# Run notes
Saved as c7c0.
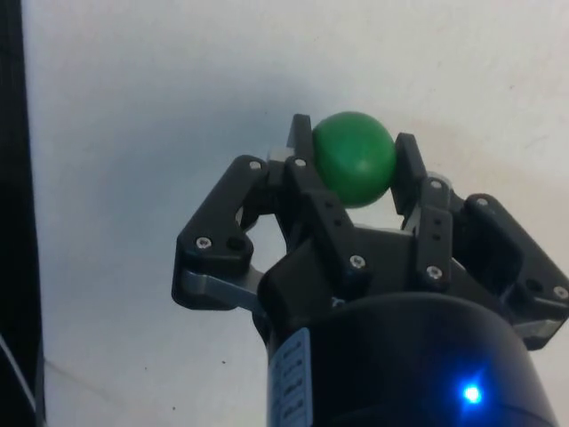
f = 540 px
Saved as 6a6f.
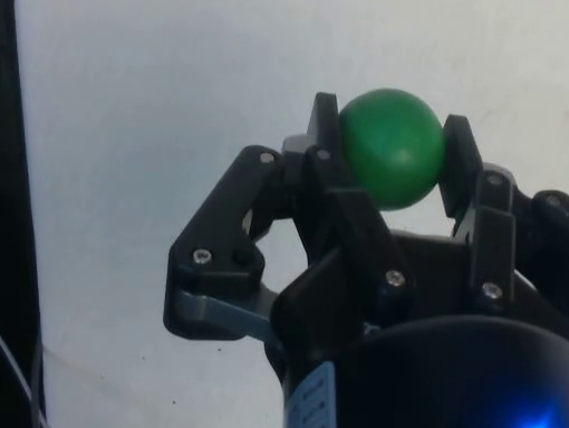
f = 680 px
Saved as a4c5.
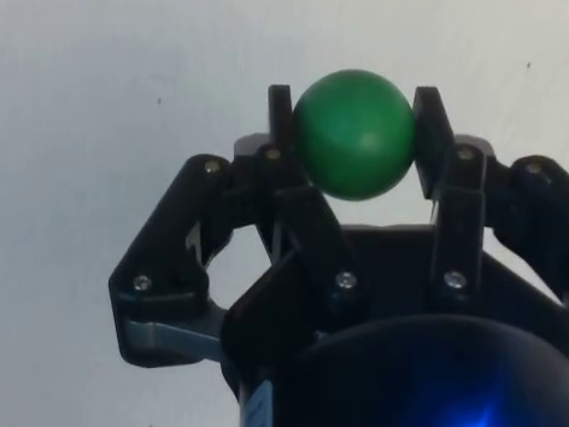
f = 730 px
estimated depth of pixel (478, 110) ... 0.488 metres
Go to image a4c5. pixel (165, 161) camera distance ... 0.514 metres
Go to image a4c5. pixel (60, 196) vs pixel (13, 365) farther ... Pixel (13, 365)
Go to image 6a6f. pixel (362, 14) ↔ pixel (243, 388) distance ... 0.357 metres
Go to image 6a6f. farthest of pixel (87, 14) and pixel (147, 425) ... Pixel (147, 425)
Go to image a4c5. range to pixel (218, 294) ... 0.579 metres
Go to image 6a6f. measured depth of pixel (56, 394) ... 0.645 metres
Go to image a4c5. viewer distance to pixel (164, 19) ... 0.459 metres
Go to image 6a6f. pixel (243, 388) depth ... 0.620 metres
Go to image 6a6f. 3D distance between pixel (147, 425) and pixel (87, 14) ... 0.400 metres
